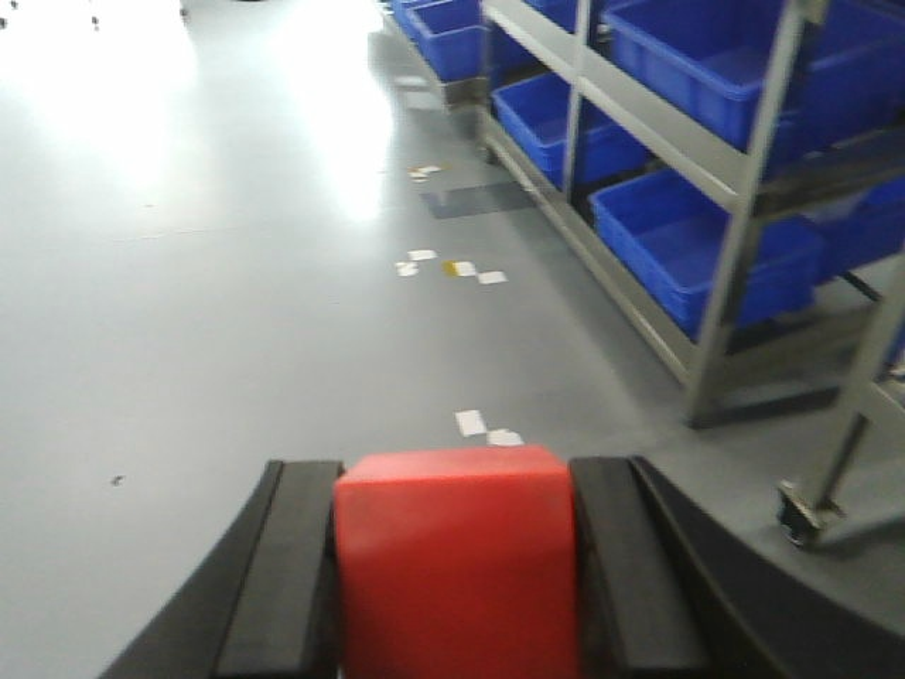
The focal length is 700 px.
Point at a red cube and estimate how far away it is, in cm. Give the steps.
Pixel: (457, 538)
Endpoints: (339, 568), (574, 561)
Apparent size = √((574 - 339)² + (568 - 561)²) = 235 px
Physical size ≈ 3.3 cm
Depth = focal length · physical size / apparent size = 700 · 3.3 / 235 = 9.8 cm
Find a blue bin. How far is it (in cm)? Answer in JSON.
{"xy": [658, 222], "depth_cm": 176.0}
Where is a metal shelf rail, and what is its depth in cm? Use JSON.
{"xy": [711, 368], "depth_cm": 136.4}
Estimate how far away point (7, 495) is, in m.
1.306
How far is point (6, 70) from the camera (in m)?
3.104
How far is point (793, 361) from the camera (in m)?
1.443
